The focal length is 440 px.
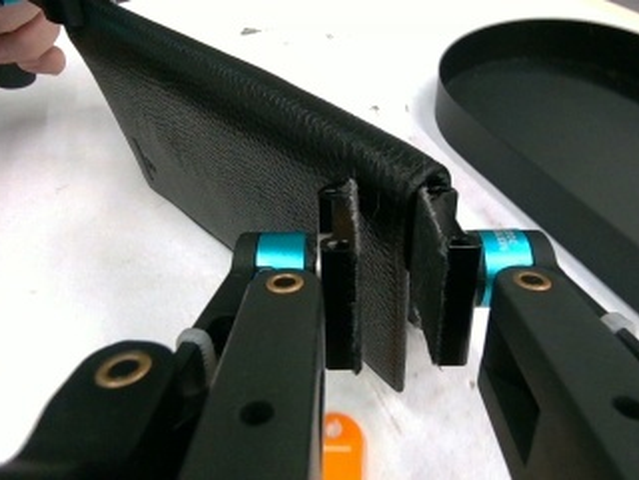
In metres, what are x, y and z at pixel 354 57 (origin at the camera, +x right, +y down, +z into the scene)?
(0.028, -0.145, 0.342)

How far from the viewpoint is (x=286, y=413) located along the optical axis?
0.049 meters

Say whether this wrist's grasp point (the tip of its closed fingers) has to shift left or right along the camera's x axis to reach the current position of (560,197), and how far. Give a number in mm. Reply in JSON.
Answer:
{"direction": "right", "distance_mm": 91}

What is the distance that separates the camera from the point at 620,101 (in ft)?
0.891

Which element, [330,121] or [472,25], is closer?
[330,121]

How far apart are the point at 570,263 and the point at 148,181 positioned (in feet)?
0.719

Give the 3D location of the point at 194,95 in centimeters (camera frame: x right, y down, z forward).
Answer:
(-4.1, -4.8, 14.7)

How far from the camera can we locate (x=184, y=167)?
0.633ft

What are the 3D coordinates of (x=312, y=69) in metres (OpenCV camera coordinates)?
(-0.005, -0.131, 0.334)

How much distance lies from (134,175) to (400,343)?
200mm

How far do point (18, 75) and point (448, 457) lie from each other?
29.9cm

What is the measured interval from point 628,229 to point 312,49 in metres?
0.267

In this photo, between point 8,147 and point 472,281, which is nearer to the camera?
point 472,281

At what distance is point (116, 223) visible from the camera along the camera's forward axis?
238 millimetres

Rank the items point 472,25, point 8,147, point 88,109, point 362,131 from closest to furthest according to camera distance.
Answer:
1. point 362,131
2. point 8,147
3. point 88,109
4. point 472,25

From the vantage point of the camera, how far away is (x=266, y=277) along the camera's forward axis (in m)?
0.076

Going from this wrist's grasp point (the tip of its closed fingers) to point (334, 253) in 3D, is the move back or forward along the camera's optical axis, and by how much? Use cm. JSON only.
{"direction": "back", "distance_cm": 3.1}

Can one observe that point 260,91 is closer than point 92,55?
Yes

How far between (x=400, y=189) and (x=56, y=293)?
0.185 metres

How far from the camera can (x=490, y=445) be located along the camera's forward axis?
0.147 meters

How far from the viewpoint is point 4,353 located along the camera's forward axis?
0.191 m

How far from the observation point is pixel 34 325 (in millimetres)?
200

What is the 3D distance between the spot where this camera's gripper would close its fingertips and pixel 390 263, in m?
0.003

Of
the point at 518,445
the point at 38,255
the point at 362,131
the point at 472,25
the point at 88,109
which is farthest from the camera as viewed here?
the point at 472,25

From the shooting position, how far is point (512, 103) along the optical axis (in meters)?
0.280

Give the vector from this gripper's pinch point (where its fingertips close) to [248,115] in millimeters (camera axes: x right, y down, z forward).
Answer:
(-37, -42, 13)

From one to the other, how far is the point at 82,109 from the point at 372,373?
284 mm
